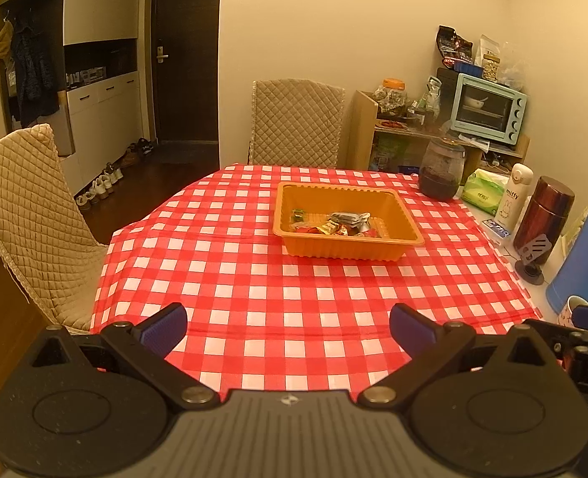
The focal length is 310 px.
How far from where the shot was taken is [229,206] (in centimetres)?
70.1

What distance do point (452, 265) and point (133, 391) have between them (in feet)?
2.079

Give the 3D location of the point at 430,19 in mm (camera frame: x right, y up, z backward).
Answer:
(739, 1164, -1237)

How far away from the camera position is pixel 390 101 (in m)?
1.329

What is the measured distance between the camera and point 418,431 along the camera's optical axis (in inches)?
1.86

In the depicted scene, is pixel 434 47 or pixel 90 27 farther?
pixel 90 27

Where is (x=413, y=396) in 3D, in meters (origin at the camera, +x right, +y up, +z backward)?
(0.028, -0.037, -0.061)

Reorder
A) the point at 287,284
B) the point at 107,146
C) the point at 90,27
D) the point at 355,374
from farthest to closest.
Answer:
the point at 107,146, the point at 90,27, the point at 287,284, the point at 355,374

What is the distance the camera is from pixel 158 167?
269.4cm

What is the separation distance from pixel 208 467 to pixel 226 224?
61.6 cm

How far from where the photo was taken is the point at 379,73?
4.686ft

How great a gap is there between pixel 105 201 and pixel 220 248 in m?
2.116

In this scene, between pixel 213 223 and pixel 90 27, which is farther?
pixel 90 27

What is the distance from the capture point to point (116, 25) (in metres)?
1.962

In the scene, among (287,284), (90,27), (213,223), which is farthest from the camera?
(90,27)

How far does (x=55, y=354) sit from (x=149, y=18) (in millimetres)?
3535

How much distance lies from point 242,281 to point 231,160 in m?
1.342

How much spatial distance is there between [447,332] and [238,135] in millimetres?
1692

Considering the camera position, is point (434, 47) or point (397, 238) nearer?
point (397, 238)

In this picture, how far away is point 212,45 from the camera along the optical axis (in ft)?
8.555

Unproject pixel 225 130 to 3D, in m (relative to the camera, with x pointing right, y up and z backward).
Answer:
(-0.381, 0.601, -1.619)

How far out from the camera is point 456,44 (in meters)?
1.255

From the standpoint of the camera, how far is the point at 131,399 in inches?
2.11
